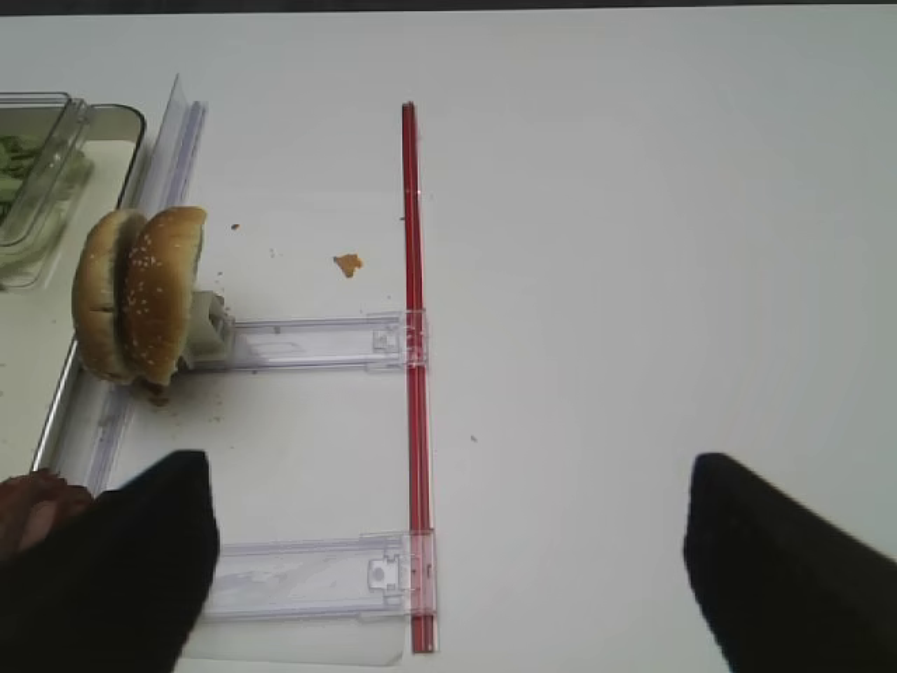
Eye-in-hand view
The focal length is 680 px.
The left/right displacement of the crumb at pixel (351, 262) relative to the tool tip is 6.4 centimeters to the left.
In the pointing direction, the distance still to close between the jaws and the crumb at pixel (351, 262) is 33.0 centimeters.
